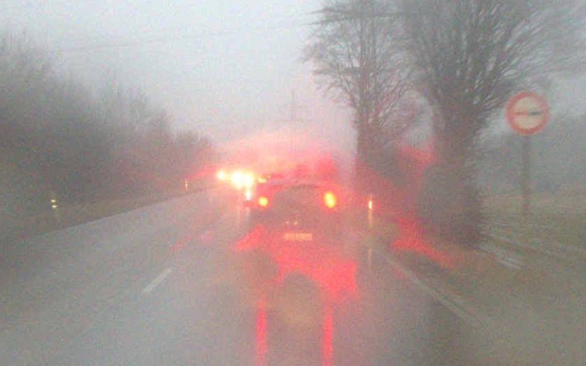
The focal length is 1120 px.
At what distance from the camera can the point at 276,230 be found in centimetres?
1822

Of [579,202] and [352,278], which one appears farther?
[352,278]

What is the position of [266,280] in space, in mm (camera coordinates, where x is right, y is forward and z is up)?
(-431, 18187, -1508)

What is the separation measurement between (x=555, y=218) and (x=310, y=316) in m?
4.65

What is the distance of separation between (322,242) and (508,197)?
152 inches

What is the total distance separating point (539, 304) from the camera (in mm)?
13523

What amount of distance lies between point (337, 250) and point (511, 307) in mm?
5420

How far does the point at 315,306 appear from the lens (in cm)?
1825

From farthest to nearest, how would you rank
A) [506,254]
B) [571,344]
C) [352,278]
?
[352,278], [506,254], [571,344]

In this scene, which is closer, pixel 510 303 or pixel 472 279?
pixel 510 303

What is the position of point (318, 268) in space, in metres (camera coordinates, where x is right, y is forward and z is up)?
(0.42, 18.30, -1.34)

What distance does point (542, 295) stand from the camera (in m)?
14.8

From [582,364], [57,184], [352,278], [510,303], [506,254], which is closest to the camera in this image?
[582,364]

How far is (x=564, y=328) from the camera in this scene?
1126cm

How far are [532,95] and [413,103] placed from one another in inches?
64.6

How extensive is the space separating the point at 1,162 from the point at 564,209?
106ft

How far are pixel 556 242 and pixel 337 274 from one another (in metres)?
4.12

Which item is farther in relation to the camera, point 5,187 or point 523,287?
point 5,187

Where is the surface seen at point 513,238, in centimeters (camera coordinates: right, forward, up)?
(306, 1545, -73)

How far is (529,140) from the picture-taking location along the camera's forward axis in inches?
608

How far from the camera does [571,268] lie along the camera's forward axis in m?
15.2

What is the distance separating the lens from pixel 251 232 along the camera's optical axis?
18.3 meters

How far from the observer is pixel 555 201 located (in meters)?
15.4
